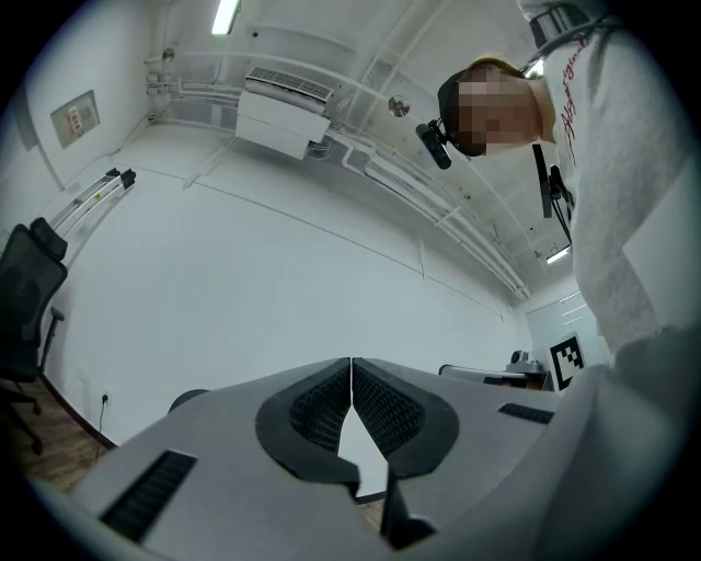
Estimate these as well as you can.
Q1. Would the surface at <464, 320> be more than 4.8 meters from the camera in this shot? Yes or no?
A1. no

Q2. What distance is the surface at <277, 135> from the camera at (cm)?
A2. 126.9 centimeters

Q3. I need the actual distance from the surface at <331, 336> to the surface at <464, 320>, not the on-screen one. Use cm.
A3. 188.9 centimeters

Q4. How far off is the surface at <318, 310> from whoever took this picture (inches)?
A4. 45.4 inches

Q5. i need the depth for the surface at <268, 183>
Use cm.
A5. 142.3 centimeters

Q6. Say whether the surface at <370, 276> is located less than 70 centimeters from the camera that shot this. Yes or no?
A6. no

